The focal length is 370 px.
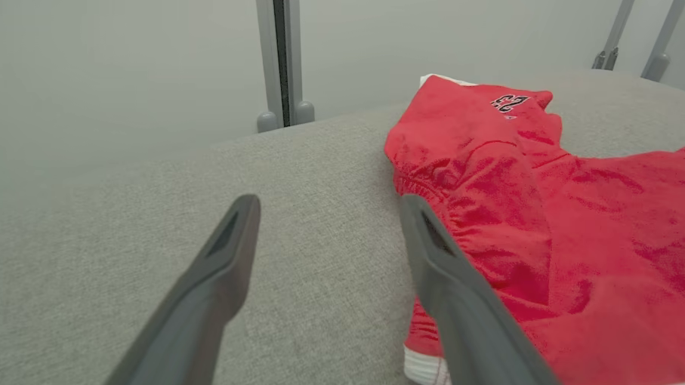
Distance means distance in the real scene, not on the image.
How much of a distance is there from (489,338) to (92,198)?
0.32m

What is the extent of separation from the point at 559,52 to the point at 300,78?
758 millimetres

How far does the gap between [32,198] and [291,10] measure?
0.49 meters

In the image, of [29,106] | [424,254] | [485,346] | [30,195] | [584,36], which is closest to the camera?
[485,346]

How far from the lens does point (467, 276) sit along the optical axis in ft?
0.26

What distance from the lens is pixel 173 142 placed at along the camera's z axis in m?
0.64

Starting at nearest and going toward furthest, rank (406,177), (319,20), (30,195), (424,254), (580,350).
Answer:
(424,254) → (580,350) → (406,177) → (30,195) → (319,20)

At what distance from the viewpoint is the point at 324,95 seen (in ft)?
2.47

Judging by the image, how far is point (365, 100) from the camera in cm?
80.4

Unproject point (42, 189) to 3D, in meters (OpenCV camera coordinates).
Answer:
(-0.259, -0.002, 0.311)

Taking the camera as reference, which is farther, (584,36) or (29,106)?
(584,36)

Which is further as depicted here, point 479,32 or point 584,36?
point 584,36

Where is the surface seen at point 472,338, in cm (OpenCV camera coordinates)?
(2.4, 2.7, 6.9)

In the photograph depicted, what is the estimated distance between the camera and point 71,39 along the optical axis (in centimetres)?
49.8

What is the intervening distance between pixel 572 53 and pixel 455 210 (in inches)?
43.45

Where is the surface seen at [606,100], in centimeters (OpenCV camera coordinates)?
(32.1, -11.2, 44.1)

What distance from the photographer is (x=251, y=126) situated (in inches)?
27.55

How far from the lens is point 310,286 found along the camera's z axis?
0.686 ft

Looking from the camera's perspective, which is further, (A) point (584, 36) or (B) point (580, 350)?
(A) point (584, 36)

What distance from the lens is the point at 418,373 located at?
154 millimetres

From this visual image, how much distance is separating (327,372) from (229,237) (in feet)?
0.36

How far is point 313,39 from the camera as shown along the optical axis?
680 mm

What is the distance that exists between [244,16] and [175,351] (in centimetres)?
63.0
